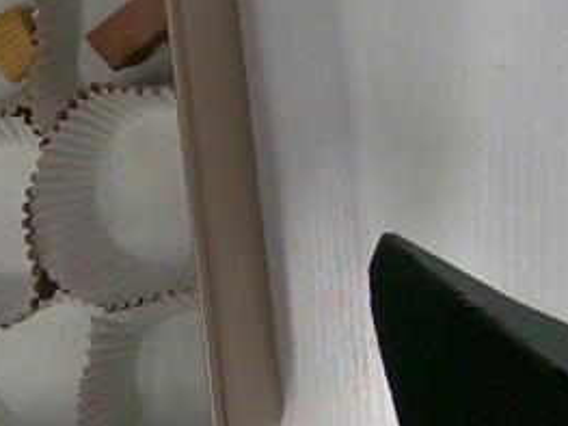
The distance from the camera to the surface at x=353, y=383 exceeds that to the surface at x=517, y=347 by 18.6 centimeters.
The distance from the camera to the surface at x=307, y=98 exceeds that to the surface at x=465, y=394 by 16.1 centimeters.
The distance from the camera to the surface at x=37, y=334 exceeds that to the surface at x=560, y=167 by 4.7 centimeters.
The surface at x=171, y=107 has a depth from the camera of 27.3 centimeters.
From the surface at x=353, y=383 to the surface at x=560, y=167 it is 9.3 centimeters.
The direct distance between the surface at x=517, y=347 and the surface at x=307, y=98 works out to 18.4 centimeters.
